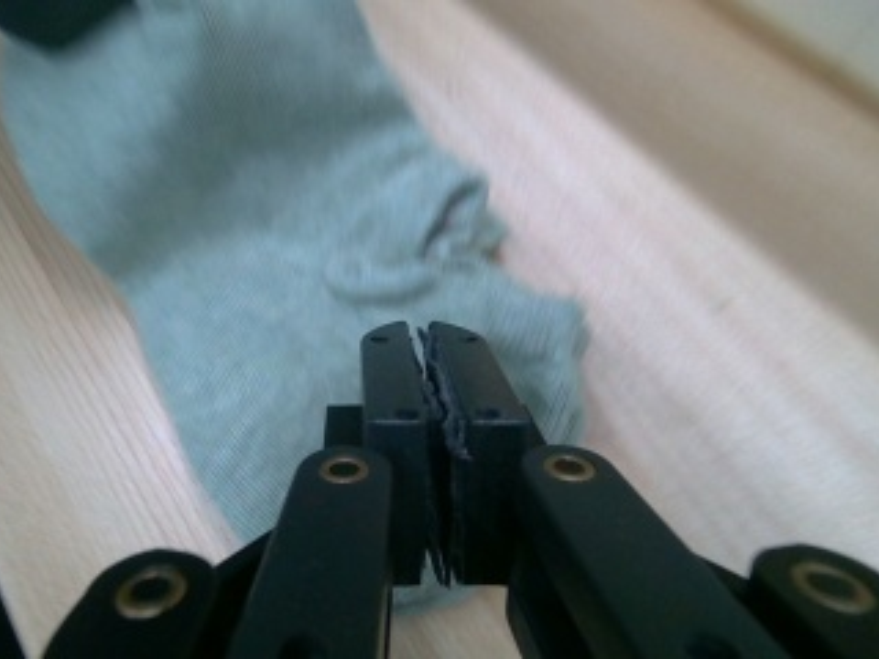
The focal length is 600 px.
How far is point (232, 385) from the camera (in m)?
0.113
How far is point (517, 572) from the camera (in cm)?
6.8
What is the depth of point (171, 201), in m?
0.127
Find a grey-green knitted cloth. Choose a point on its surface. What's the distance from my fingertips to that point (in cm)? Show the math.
Where the fingertips would meet: at (414, 363), depth ~ 11.2 cm
Grey-green knitted cloth: at (240, 174), depth ~ 12.9 cm
Ahead = object depth - fingertip depth = 12.9 - 11.2 = 1.7 cm
Right of the fingertips ~ -3.6 cm
Down from the fingertips ~ -4.0 cm
Total distance = sqrt(ahead**2 + right**2 + down**2) = sqrt(1.7**2 + (-3.6)**2 + (-4.0)**2) = 5.6 cm
